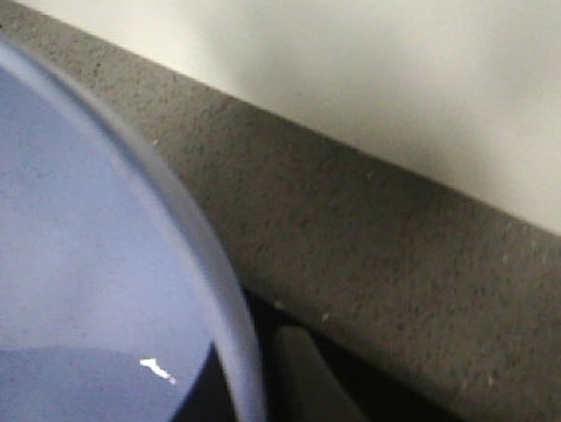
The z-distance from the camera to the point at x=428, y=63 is 34 cm.
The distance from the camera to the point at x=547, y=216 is 36 cm.
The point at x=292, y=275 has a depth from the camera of 36 cm.
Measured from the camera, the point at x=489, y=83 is 32 cm away.
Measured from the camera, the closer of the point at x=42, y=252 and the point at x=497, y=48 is the point at x=42, y=252.
